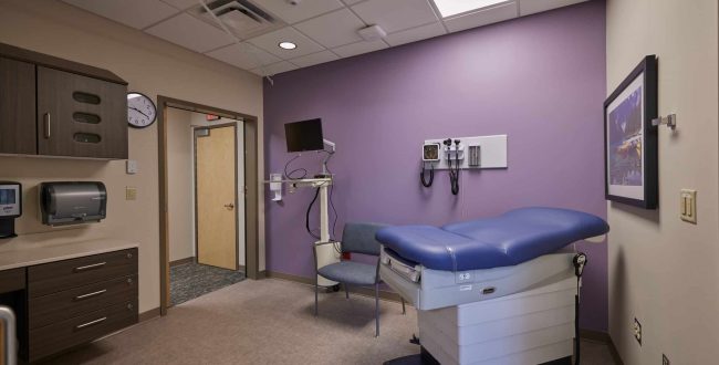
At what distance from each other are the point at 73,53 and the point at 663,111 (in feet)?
12.6

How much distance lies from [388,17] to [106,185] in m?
2.80

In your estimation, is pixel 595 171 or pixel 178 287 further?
pixel 178 287

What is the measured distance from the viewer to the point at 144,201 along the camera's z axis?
9.84 feet

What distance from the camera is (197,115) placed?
495 centimetres

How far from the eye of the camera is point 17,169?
7.37 feet

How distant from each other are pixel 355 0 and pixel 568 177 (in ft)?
7.28

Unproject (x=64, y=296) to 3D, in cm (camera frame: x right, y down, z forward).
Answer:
(-195, 76, 211)

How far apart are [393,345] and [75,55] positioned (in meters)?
3.39

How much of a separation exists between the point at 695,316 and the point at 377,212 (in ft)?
8.31

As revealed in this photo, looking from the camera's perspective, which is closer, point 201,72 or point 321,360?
point 321,360

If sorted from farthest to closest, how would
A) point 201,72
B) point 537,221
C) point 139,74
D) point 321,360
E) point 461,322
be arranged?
point 201,72 → point 139,74 → point 321,360 → point 537,221 → point 461,322

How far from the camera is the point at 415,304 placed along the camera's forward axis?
4.89ft

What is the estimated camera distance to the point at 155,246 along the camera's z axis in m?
3.09

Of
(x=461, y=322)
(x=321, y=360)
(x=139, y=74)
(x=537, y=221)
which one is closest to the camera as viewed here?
(x=461, y=322)

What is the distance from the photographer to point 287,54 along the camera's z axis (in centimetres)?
352

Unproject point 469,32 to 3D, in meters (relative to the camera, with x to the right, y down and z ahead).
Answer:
(1.03, -1.40, 2.99)

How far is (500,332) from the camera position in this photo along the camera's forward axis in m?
1.63

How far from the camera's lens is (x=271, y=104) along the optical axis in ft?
13.8

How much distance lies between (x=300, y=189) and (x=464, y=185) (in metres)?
1.98

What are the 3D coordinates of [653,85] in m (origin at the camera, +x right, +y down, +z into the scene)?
(1.38, -0.45, 1.50)

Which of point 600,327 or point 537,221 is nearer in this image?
point 537,221

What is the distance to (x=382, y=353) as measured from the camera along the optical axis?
93.8 inches
